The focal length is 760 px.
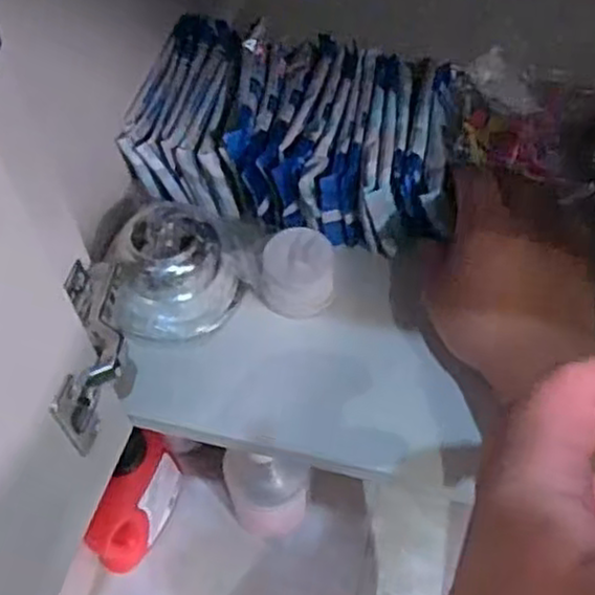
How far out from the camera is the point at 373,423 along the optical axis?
1.549 ft

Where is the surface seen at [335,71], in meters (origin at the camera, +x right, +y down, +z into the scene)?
(0.028, -0.165, 0.552)

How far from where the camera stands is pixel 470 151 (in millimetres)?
539

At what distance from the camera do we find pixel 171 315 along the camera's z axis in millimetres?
501

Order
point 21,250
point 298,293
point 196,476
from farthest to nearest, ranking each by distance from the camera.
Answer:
point 196,476 > point 298,293 > point 21,250

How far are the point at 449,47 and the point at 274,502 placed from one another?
0.408 m

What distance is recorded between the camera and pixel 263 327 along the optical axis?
1.685 feet

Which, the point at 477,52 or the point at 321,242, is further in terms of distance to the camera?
the point at 477,52

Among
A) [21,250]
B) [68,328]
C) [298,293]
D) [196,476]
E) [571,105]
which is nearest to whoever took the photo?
[21,250]

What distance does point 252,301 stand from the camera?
524mm

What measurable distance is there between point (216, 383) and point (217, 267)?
78mm

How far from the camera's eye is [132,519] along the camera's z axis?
2.303ft

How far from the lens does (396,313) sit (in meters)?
0.515

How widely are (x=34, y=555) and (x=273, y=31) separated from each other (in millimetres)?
399

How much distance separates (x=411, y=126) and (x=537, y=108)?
0.348 feet

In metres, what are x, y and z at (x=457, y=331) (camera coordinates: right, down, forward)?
(0.092, 0.020, 0.440)

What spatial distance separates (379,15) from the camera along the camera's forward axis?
0.565 metres

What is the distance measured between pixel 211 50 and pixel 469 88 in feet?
0.642

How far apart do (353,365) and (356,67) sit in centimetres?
21.9

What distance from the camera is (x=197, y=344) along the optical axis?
0.506 metres

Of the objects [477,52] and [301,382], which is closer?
[301,382]

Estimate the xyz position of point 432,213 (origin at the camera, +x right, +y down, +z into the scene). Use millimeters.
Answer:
(88, -55, 495)

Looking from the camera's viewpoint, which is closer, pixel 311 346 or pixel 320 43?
pixel 311 346
